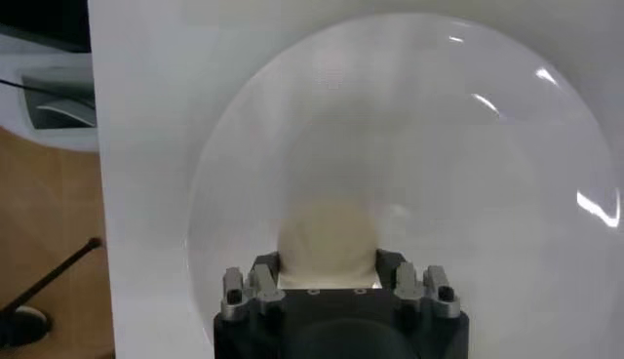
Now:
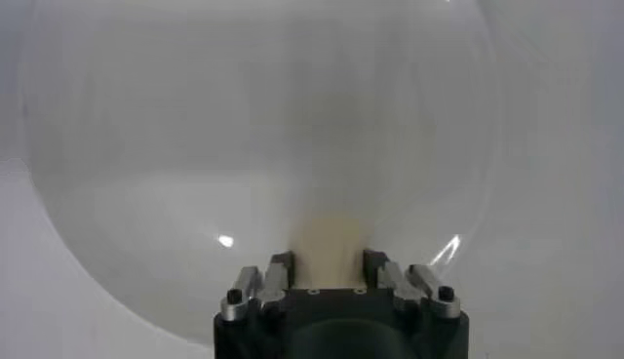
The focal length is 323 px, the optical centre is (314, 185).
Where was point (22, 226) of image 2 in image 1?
[173, 317]
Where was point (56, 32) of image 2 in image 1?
[218, 166]
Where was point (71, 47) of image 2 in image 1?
[228, 177]
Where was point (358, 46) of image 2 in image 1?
[475, 166]
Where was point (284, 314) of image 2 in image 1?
on the gripper
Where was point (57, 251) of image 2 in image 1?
[198, 340]
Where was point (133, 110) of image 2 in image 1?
[271, 225]
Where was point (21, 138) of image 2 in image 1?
[178, 244]
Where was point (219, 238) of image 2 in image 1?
hidden
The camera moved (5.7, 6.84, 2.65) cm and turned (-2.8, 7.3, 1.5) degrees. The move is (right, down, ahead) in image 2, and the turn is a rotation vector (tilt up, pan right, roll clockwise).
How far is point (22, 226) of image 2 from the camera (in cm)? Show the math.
Same point in image 1: (173, 317)
Lens distortion: small
Without the rotation = (173, 317) rotated by (2.8, -7.3, -1.5) degrees = (128, 311)
Parallax in x = 128 − 22 = 106 px
Pixels from centre = 128 − 314 = -186 px
Depth = (focal length × move right − pixels from centre × move ahead) / parallax = (323 × 5.7 − (-186) × 2.65) / 106 = (1841.1 − (-492.9)) / 106 = 2334 / 106 = 22.0 cm
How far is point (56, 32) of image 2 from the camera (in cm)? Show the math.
Same point in image 1: (218, 166)
Lens distortion: small
Without the rotation = (218, 166) rotated by (2.8, -7.3, -1.5) degrees = (170, 152)
Parallax in y = 152 − 32 = 120 px
Pixels from centre = 152 − 185 = -33 px
Depth = (focal length × move down − pixels from centre × move ahead) / parallax = (323 × 6.84 − (-33) × 2.65) / 120 = (2209.32 − (-87.45)) / 120 = 2296.77 / 120 = 19.1 cm
